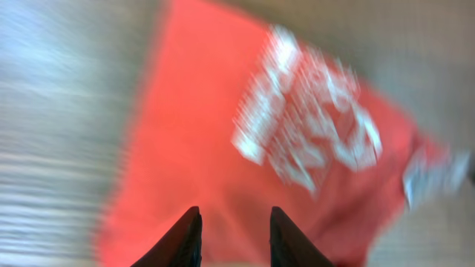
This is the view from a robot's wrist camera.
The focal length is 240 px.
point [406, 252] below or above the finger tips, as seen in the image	below
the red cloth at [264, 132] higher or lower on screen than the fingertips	higher
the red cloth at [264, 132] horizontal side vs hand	right
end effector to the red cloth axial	110 mm
